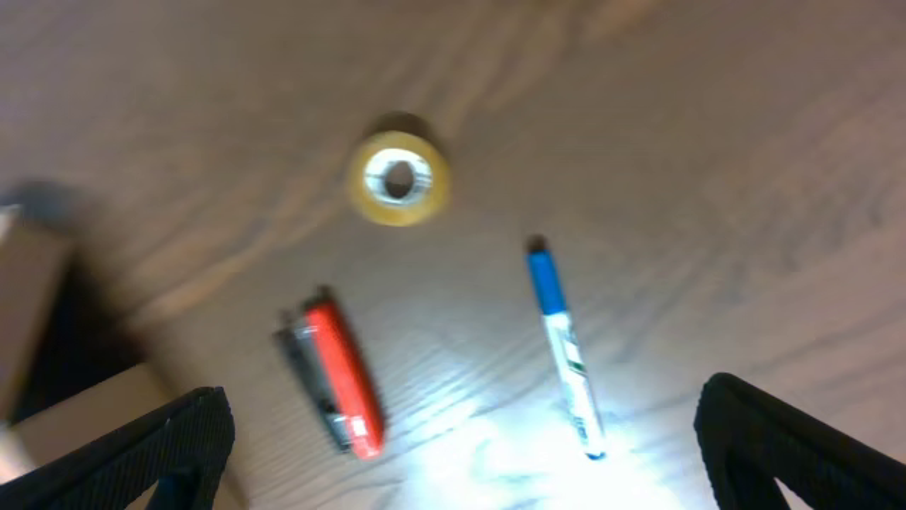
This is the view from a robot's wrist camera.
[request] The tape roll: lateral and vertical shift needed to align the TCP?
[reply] To face the tape roll head-on, the hand should translate 0.033 m to the left and 0.016 m up.
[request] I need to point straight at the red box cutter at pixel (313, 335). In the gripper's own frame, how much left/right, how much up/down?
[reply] To center the red box cutter at pixel (313, 335) on the tool axis, the gripper moves 0.087 m to the left and 0.097 m down.
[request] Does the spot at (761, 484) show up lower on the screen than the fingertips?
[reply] Yes.
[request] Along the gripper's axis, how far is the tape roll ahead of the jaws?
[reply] The approach-axis offset between the TCP and the tape roll is 0.196 m.
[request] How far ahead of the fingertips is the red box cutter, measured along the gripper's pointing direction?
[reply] The remaining forward travel before the fingers are even with the red box cutter is 0.170 m.
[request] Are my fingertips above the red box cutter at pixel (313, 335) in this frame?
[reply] No.
